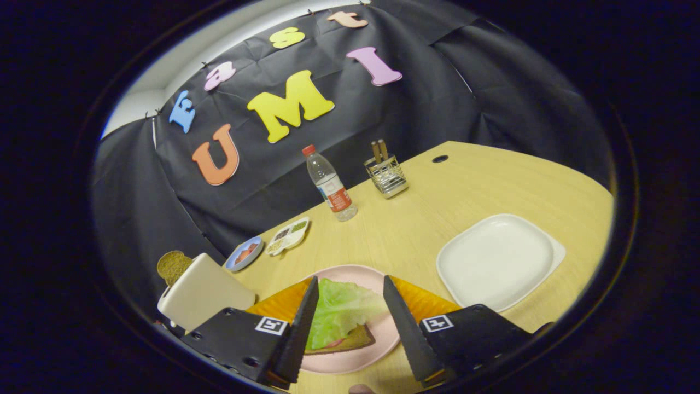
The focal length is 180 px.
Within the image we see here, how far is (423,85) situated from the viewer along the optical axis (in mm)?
658

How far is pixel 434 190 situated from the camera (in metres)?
0.397

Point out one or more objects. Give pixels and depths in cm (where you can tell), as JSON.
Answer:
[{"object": "small blue dish", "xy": [244, 254]}, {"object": "wire utensil caddy", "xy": [386, 175]}, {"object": "pale green lettuce leaf", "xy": [342, 309], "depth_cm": 17.0}, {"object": "clear plastic bottle", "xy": [331, 183]}, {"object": "pale wooden table", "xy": [481, 180], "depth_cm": 32.1}, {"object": "square white plastic tray", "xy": [497, 260], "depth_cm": 14.7}]

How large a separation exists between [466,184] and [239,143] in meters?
0.954

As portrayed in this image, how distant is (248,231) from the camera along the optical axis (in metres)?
0.843

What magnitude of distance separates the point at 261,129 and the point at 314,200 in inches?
19.44

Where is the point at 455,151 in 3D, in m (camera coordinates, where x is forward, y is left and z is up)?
(0.524, -0.352, 0.194)

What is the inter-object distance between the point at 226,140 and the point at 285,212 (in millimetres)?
556

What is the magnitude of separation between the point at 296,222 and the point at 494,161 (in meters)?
0.673

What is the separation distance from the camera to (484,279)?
0.454 ft

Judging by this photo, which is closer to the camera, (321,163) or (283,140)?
(321,163)

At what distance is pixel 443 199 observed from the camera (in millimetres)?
347

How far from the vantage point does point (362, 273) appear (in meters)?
0.235

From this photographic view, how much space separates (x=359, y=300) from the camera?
18.1cm

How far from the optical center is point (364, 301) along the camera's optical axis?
0.585ft

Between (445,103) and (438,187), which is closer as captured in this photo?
(438,187)

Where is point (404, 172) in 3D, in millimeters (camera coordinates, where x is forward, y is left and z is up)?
(568, -166, 105)

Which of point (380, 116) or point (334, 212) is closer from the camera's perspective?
point (334, 212)
